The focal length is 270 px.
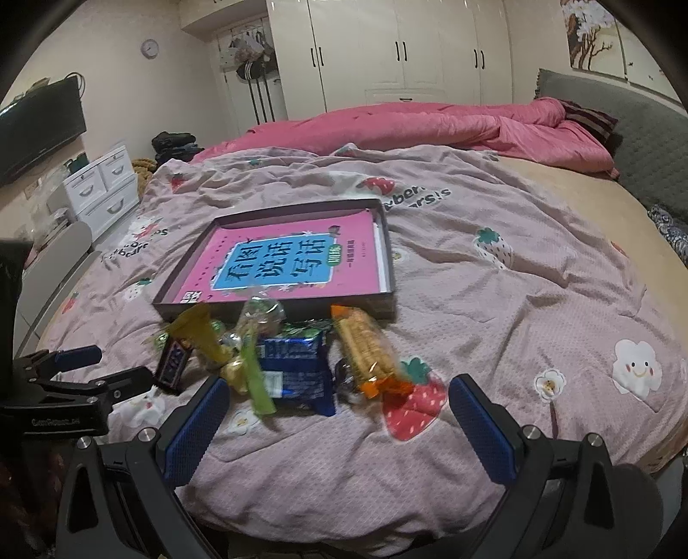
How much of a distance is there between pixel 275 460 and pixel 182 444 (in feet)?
0.444

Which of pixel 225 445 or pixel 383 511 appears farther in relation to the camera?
pixel 225 445

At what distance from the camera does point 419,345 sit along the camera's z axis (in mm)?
229

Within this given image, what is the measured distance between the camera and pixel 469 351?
211 millimetres

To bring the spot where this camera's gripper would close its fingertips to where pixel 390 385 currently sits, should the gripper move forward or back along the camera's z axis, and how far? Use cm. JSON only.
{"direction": "forward", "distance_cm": 6.2}

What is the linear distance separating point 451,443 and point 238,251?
1.267 feet

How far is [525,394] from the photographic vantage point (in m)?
0.178

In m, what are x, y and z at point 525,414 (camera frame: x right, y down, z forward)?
(0.155, 0.096, 0.167)

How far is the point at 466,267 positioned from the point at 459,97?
9.083 feet

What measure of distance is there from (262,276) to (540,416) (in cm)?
35.3

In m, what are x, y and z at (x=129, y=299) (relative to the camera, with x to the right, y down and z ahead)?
(-0.368, -0.003, 0.349)

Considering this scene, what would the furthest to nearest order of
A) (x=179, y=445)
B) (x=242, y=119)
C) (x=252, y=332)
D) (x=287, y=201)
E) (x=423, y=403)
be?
(x=242, y=119), (x=287, y=201), (x=252, y=332), (x=423, y=403), (x=179, y=445)

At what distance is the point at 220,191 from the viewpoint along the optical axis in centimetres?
55.6

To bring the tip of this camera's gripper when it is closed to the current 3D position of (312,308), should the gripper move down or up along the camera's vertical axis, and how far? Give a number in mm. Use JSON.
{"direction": "up", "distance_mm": 29}

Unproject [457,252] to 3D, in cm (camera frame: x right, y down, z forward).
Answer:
(15.1, -6.2, 31.6)

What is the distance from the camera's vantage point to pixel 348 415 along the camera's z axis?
7.82 inches

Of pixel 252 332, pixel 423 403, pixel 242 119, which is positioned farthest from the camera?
pixel 242 119

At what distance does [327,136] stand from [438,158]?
1.159ft

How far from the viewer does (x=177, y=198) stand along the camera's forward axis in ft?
1.976

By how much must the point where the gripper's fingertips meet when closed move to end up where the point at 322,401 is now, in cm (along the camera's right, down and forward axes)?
(-1.6, 4.5, 7.4)

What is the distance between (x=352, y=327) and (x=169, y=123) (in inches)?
110.17

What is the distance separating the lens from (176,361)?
8.77 inches

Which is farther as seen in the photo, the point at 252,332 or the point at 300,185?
the point at 300,185

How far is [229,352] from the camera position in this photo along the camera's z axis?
0.245 m

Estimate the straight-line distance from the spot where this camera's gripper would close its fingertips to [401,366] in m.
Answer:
0.088

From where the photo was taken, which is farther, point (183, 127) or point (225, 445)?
point (183, 127)

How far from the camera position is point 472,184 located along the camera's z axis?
1.458 feet
